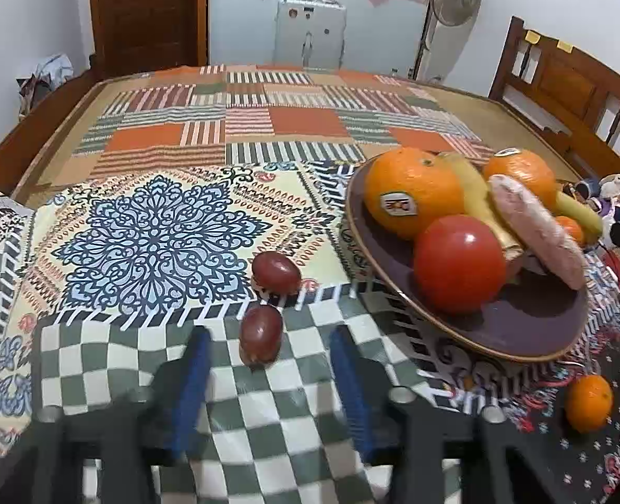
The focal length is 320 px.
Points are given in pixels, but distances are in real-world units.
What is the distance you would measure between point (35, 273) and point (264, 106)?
2.494 feet

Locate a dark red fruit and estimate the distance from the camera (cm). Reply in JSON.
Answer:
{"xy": [260, 334], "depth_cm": 13.7}

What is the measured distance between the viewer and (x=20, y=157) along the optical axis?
462mm

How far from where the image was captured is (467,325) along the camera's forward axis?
148mm

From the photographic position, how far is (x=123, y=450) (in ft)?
0.170

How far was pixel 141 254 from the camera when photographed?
176 millimetres

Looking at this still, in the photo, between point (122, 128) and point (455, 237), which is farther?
point (122, 128)

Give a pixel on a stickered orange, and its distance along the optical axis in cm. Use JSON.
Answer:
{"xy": [413, 193], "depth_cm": 16.3}

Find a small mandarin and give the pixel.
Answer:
(588, 403)

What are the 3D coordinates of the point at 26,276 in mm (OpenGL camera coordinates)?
(-184, -16, -149)

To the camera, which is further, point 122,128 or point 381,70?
point 381,70

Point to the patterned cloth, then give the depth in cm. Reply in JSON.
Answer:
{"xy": [272, 464], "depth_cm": 10.7}

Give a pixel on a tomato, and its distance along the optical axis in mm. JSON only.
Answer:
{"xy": [460, 263], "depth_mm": 134}

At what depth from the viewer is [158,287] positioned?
0.161m

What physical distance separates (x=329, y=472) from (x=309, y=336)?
0.221 feet

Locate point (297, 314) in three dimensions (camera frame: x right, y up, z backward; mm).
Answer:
(-6, -32, -163)

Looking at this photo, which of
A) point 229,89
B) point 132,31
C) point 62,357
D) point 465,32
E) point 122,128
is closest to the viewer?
point 62,357

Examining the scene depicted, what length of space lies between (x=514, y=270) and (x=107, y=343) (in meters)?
0.225

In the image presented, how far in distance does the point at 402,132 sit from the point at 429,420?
0.839m

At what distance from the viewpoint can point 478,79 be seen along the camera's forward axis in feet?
4.951

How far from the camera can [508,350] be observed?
131 millimetres

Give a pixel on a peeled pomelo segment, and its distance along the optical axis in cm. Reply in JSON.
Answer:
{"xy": [538, 237], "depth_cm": 14.9}

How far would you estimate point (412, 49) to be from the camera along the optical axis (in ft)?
6.103
